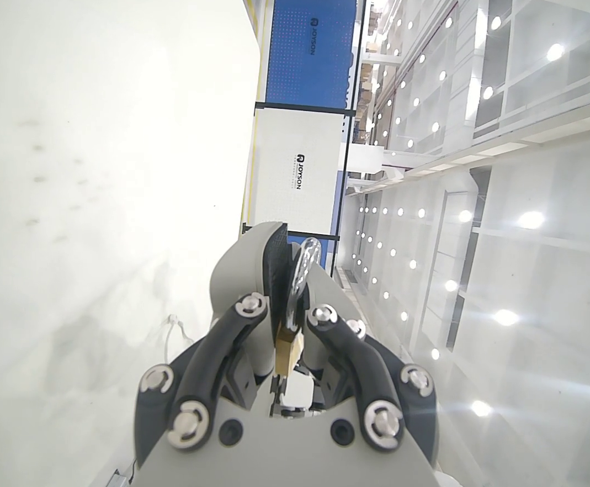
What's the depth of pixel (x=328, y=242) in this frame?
3.24 m
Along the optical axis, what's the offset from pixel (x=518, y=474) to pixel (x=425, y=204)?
3.08 m
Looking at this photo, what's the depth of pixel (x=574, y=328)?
4.17 m
